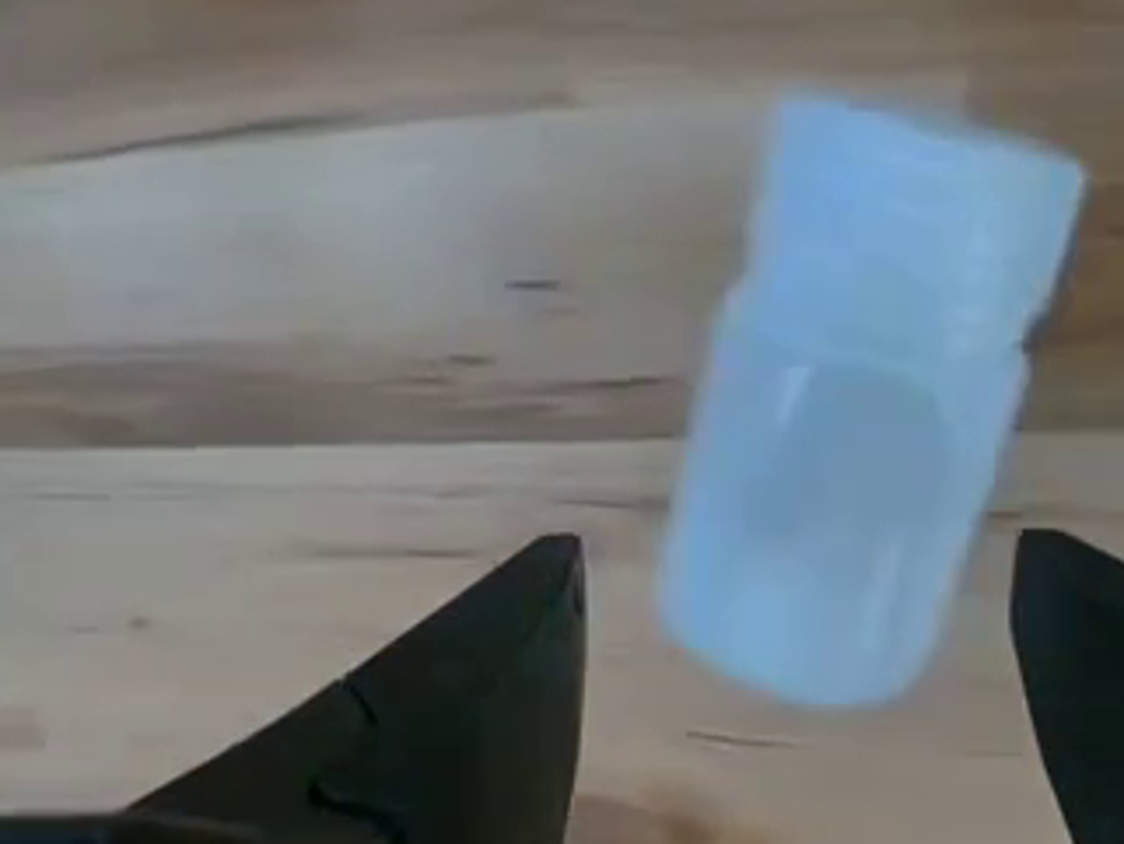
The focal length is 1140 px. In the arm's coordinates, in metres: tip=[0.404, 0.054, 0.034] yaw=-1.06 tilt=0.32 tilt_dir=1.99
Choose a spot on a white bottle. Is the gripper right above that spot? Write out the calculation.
White bottle: pixel (859, 407)
Spot straight below the gripper: (843, 525)
Offset right in the picture ~ 0.000 m
Offset up in the picture ~ 0.013 m
Picture right, in the arm's axes = (cos(yaw), sin(yaw)) = (cos(-1.06), sin(-1.06)) = (0.489, -0.872)
Picture up, in the arm's axes = (-sin(yaw), cos(yaw)) = (0.872, 0.489)
Move = offset right * picture right + offset up * picture up = 0.000 * (0.489, -0.872) + 0.013 * (0.872, 0.489) = (0.011, 0.006) m
Target = tip + move = (0.404, 0.054) + (0.011, 0.006) = (0.415, 0.060) m
Length of the move = sqrt(0.011**2 + 0.006**2) = 0.013 m
Lined up (within 0.02 m)? 0.013 < 0.02, so yes
